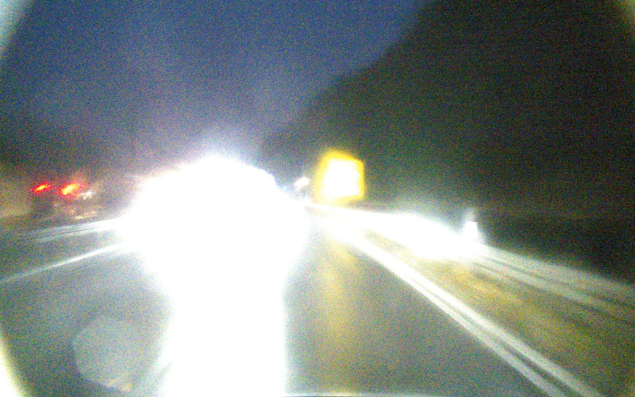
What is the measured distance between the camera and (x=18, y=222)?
10.4 m

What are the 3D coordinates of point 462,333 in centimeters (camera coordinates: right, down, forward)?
(172, 162, 656)

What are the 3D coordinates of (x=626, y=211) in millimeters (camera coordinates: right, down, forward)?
(5657, 289, 9945)

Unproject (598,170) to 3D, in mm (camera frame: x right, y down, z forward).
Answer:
(6768, -573, 13090)

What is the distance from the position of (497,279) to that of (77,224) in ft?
107

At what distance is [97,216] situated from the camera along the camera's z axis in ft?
117

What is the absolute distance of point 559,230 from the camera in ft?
37.4

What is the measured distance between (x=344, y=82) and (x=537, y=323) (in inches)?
1562

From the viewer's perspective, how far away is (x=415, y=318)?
274 inches

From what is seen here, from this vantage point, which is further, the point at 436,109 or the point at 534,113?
the point at 436,109

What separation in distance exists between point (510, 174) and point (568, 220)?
670 cm

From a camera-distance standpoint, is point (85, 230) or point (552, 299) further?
point (85, 230)

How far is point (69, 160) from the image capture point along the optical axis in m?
34.8

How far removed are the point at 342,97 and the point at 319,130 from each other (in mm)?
3267

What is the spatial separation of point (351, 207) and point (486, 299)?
37.6 meters

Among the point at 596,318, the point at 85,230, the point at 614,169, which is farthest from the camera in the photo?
the point at 85,230

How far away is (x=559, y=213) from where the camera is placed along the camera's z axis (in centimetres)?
1203

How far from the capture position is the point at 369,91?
4426cm

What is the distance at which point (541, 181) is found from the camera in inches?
604

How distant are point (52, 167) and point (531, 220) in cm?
3114

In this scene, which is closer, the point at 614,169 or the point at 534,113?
the point at 614,169

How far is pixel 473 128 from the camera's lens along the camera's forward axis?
20171 mm

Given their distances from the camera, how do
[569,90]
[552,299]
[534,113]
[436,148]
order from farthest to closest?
[436,148] → [534,113] → [569,90] → [552,299]
